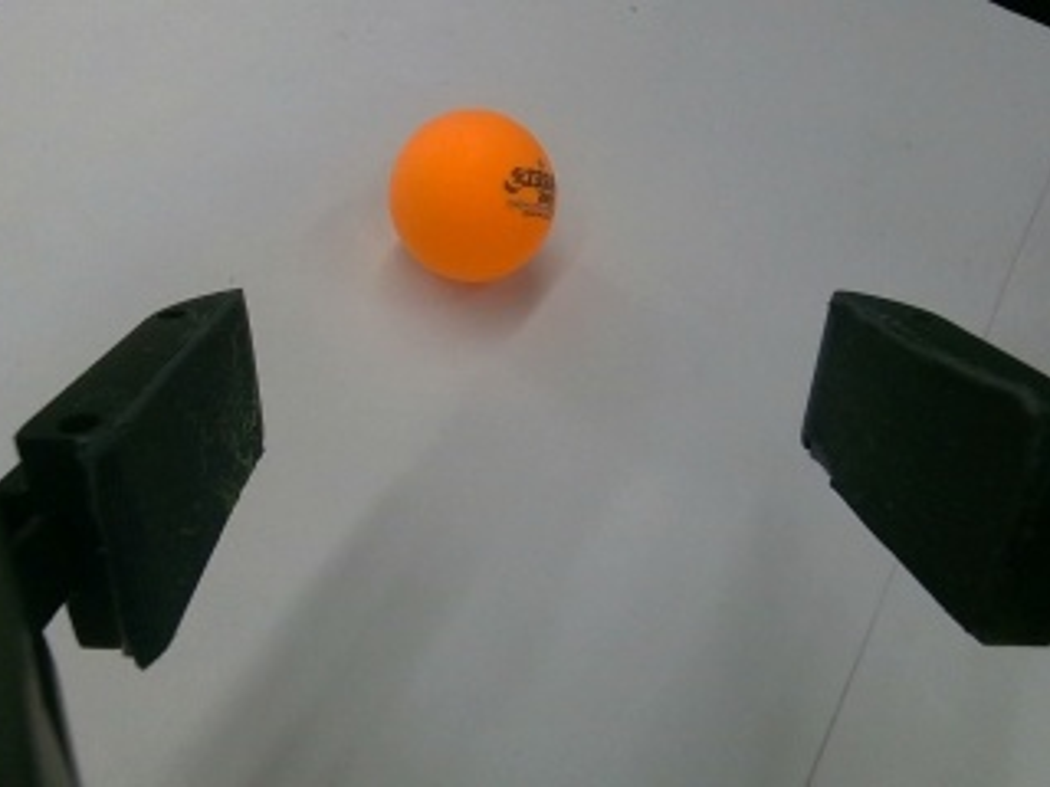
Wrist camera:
distance from camera to the orange ball seen at column 470, row 195?
about 15.2cm
How wide does the hand have to open to take the orange ball seen at column 470, row 195?
about 3.6cm
